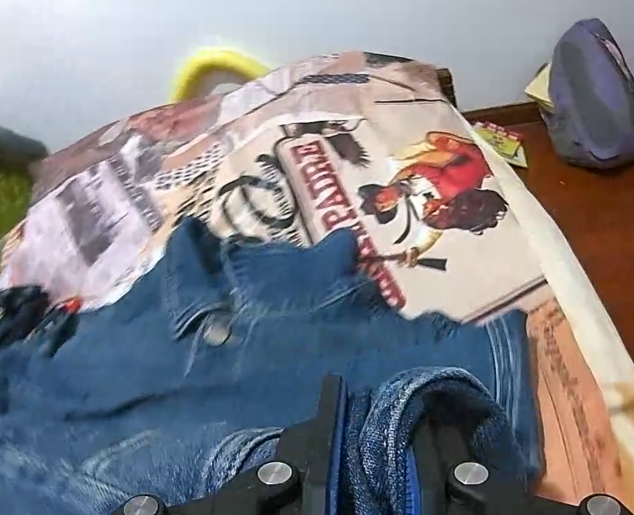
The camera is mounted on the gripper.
the spot at pixel (376, 7) ↔ the bed at (447, 214) distance	103 cm
